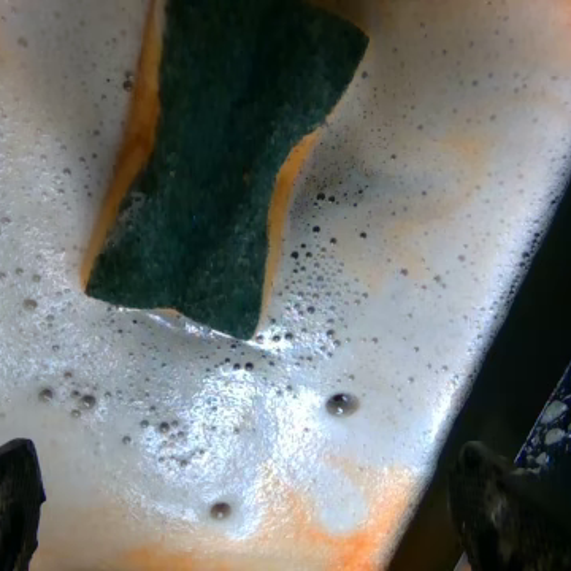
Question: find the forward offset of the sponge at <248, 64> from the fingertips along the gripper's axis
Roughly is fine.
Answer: Approximately 0.06 meters.

